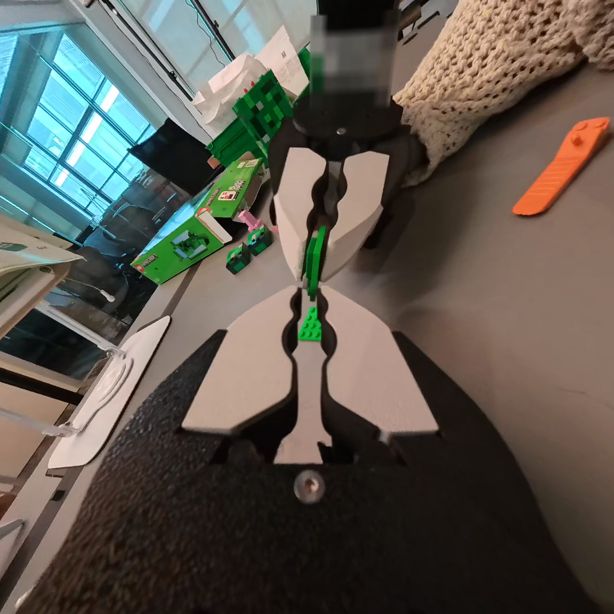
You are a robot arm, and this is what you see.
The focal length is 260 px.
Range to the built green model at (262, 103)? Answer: 13.4 in.
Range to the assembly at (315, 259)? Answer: 5.1 in.
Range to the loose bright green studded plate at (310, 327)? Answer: 8.3 in.
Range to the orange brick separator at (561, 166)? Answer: 6.2 in.
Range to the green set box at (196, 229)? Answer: 19.1 in.
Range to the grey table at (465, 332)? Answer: 5.5 in.
